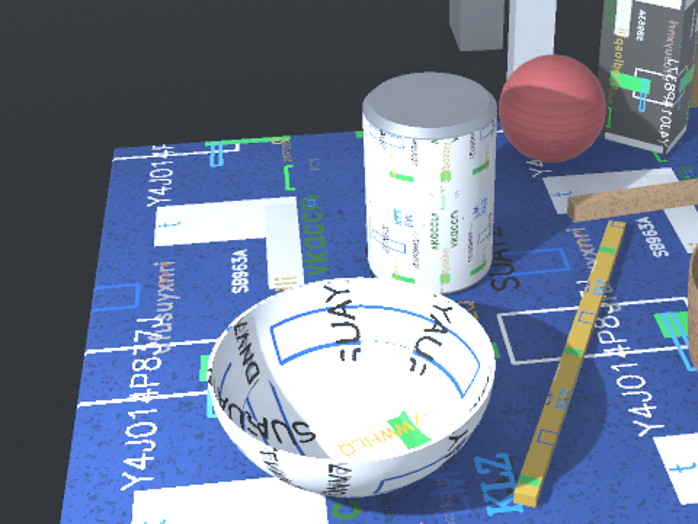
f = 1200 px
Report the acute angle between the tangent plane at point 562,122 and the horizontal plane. 77°
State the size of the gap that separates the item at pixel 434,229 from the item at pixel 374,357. 60 mm
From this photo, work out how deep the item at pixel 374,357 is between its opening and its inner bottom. 54 mm
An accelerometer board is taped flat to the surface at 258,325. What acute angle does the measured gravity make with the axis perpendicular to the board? 78°
